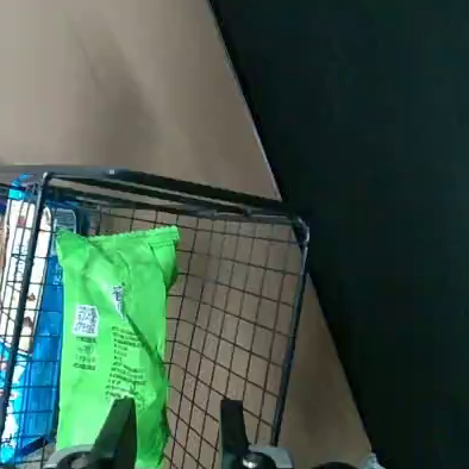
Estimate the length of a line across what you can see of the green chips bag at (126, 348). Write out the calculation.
Actual span ≈ 4.0 cm
Edges: (62, 348), (166, 348)
Apparent span = 166 − 62 = 104 px
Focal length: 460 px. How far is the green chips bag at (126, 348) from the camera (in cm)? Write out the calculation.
Distance = focal length × actual span / apparent span = 460 × 4.0 / 104 = 17.7 cm
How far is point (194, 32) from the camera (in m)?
0.621
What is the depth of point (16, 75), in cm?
51.8
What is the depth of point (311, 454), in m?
0.824
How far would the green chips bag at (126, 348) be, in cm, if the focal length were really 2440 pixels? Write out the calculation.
Distance = focal length × actual span / apparent span = 2440 × 4.0 / 104 = 93.8 cm
